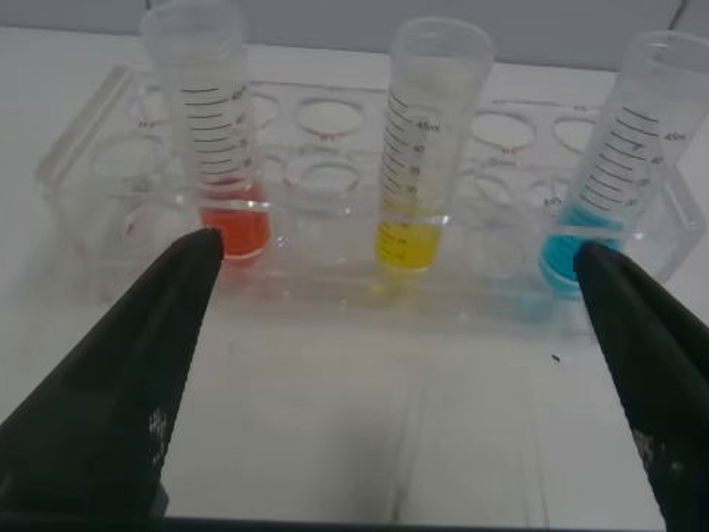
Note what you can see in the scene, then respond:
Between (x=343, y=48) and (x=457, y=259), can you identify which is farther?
(x=343, y=48)

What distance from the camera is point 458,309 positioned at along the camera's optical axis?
0.752 feet

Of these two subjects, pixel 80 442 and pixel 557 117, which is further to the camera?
pixel 557 117

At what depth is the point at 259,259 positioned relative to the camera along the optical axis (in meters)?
0.229

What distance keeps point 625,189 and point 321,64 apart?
27.7 cm

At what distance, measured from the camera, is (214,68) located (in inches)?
5.78

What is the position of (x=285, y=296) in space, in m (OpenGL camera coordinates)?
(-0.033, -0.015, -0.232)

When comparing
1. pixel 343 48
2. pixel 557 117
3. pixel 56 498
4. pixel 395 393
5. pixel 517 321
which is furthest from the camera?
pixel 343 48

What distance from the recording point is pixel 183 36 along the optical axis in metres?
0.143

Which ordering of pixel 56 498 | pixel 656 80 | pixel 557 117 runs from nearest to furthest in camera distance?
1. pixel 56 498
2. pixel 656 80
3. pixel 557 117

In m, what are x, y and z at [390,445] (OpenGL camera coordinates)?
(0.014, -0.071, -0.188)

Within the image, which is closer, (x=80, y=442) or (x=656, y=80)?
(x=80, y=442)

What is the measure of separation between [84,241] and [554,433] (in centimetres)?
24.5

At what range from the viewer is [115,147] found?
307mm

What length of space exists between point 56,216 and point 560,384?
27.2 cm

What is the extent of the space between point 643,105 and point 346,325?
143 millimetres

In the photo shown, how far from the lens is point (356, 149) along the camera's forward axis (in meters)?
0.306

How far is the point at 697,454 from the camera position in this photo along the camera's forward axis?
0.248ft

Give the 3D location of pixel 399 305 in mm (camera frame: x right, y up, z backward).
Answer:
(22, -19, -231)

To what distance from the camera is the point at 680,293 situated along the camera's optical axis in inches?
9.53

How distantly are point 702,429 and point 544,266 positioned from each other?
0.145m

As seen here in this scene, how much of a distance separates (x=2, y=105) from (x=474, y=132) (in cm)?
32.8

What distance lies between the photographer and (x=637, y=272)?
0.332ft
